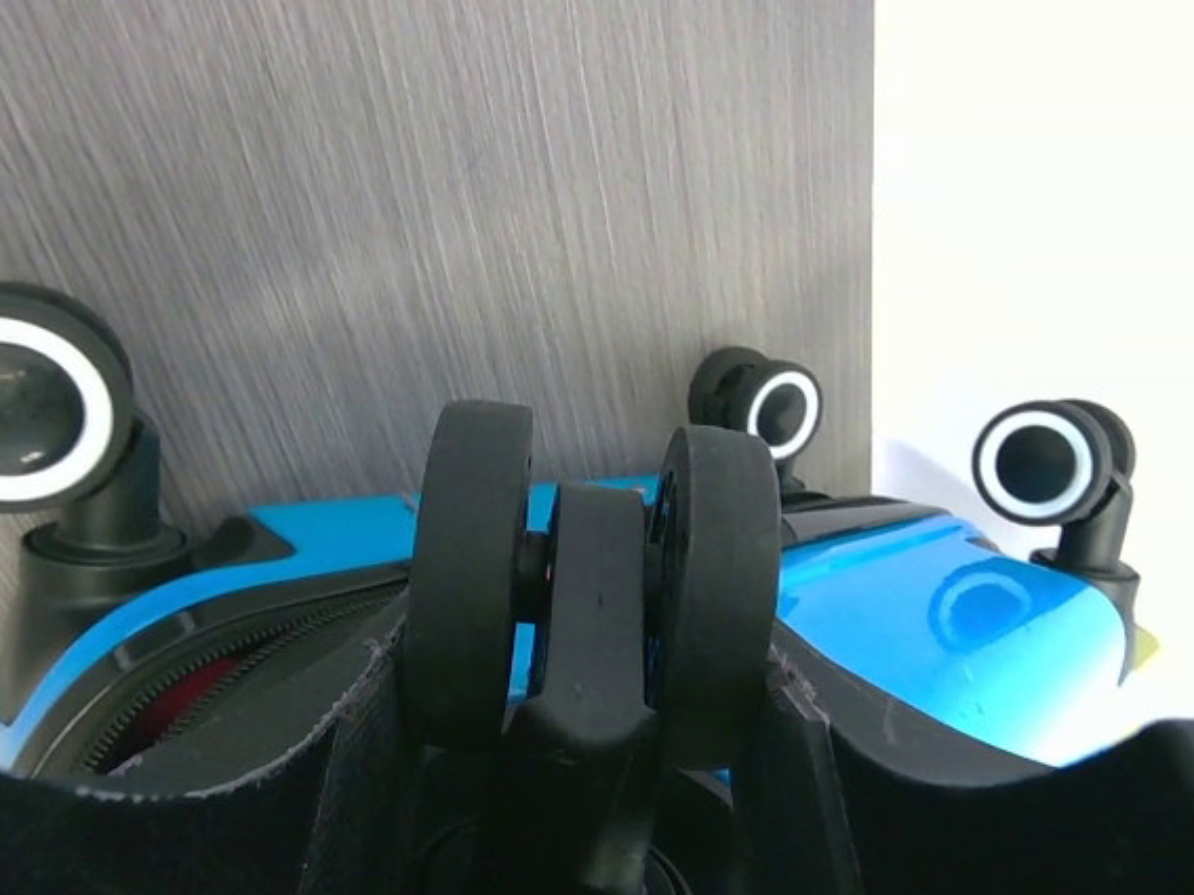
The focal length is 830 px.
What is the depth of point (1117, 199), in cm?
42.0
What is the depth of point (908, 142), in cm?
48.3
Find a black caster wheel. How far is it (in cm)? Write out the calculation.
Location: (28, 369)
Edge pixels: (31, 285), (31, 510)
Size in the image = 510 - 285 = 225 px
Physical size ≈ 6.0 cm
Depth = focal length × physical size / size in the image = 830 × 6.0 / 225 = 22.1 cm
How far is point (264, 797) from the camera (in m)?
0.07
